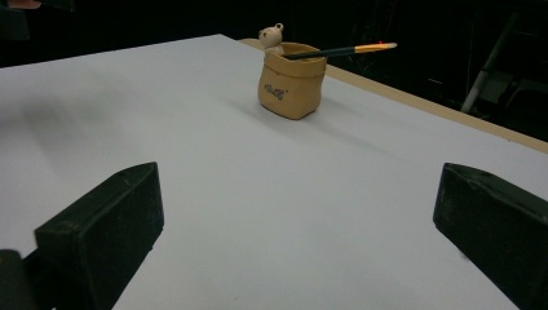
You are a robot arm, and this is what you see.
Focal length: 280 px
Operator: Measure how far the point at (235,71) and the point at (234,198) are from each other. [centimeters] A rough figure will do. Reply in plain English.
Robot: Around 30 centimetres, point to point.
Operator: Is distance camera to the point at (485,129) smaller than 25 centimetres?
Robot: Nope
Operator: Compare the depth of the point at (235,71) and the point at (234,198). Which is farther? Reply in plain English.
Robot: Looks like the point at (235,71).
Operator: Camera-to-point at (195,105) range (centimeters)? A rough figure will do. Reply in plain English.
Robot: It's 38 centimetres away.
